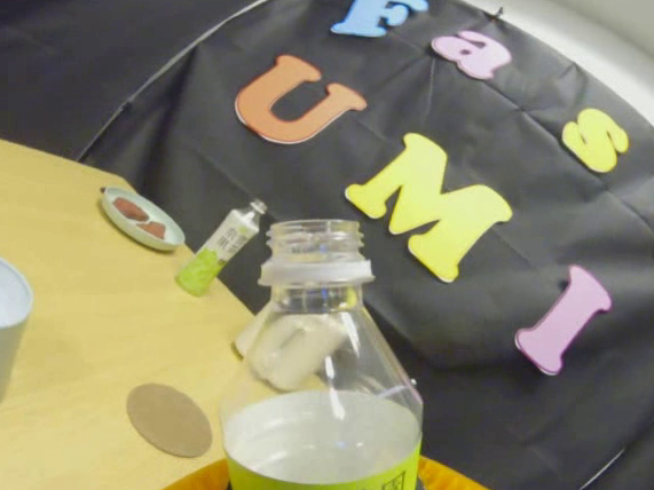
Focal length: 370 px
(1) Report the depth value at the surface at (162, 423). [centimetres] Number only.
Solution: 30.0
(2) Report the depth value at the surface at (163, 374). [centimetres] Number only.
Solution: 37.8
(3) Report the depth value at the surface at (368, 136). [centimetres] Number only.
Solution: 93.3
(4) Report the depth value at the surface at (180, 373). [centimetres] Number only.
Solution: 40.2
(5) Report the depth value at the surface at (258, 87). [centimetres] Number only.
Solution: 96.7
